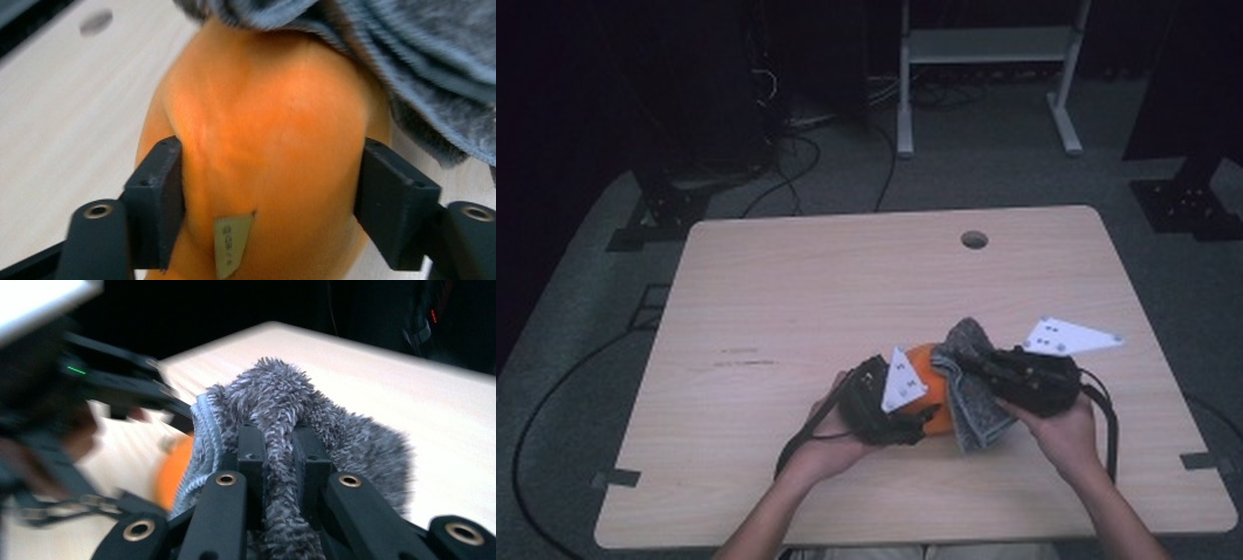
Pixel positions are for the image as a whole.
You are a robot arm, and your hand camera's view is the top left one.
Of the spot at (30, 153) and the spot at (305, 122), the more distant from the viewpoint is the spot at (30, 153).
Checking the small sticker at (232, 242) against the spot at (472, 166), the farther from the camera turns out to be the spot at (472, 166).
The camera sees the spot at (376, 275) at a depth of six inches.
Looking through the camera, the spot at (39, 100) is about thirteen inches away.
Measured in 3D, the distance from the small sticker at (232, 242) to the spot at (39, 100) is thirteen inches.
